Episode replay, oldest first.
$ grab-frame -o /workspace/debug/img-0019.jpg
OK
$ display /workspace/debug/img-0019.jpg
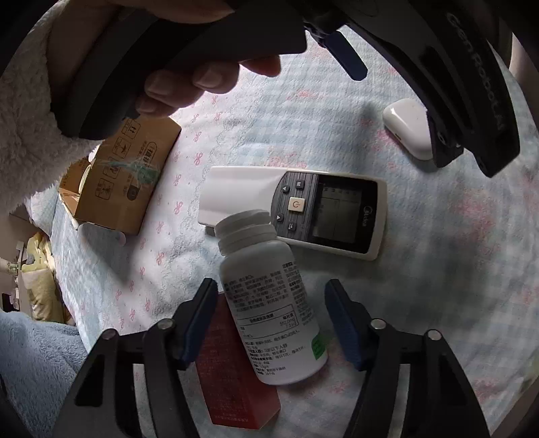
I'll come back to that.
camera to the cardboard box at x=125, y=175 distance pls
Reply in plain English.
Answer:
Its depth is about 0.194 m.
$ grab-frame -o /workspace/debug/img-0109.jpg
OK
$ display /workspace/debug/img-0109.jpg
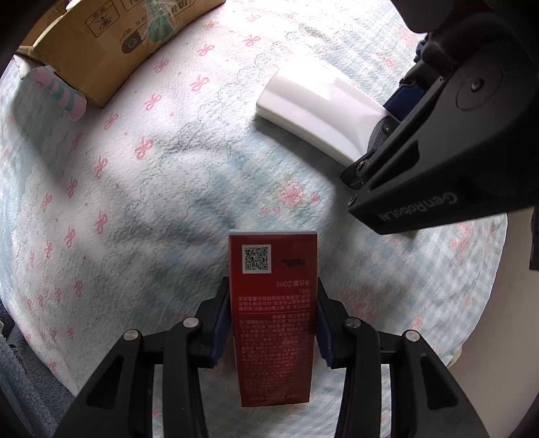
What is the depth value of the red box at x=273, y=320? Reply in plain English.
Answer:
Somewhere near 0.090 m.
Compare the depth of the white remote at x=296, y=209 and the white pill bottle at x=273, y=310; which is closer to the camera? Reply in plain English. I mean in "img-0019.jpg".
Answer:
The white pill bottle is closer to the camera.
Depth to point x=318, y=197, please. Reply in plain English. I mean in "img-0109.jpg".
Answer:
It's about 0.124 m away.
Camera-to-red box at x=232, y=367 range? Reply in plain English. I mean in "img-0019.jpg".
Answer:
0.104 m or so.
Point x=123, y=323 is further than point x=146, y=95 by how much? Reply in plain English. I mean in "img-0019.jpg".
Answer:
Around 0.141 m, I think.
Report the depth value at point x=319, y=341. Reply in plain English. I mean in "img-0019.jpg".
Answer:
The camera is 0.101 m from point x=319, y=341.
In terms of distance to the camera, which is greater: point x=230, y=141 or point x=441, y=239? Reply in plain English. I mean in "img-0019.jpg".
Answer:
Point x=230, y=141 is the more distant one.
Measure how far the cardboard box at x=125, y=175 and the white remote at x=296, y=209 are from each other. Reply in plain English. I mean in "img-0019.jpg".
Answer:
That's roughly 0.199 m.
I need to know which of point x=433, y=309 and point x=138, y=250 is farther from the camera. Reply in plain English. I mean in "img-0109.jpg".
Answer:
That would be point x=433, y=309.
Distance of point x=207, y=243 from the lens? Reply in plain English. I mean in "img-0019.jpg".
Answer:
Looks like 0.178 m.
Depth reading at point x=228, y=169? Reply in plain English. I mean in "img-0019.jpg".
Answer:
That's 0.171 m.
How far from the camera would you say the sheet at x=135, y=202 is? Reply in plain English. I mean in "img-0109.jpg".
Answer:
About 0.111 m.
